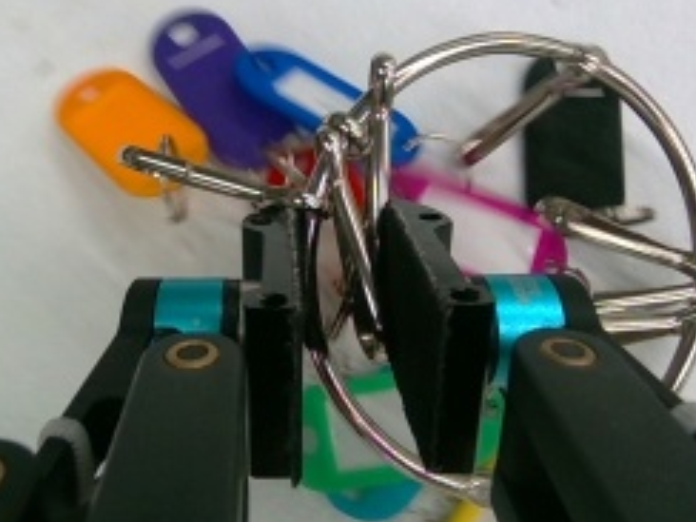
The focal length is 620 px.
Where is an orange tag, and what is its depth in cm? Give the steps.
Position in the image: (115, 126)
Edges: (96, 164), (162, 98)
Size in pixels = √((162 - 96)² + (164 - 98)²) = 93 px
True size ≈ 2.3 cm
Depth = focal length · true size / size in pixels = 620 · 2.3 / 93 = 15.3 cm
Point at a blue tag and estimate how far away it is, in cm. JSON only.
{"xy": [300, 89], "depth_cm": 15.1}
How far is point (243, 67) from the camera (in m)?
0.150
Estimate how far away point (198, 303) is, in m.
0.083
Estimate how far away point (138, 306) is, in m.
0.083
